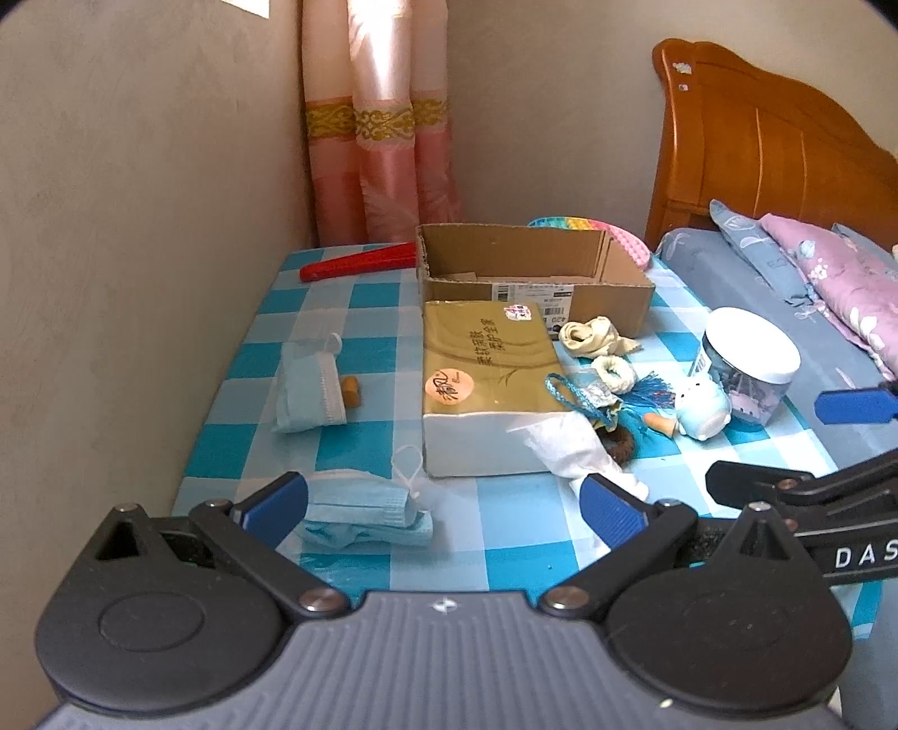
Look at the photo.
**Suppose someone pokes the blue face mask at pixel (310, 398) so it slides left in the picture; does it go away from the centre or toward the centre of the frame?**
Away from the centre

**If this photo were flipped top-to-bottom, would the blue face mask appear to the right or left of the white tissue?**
Left

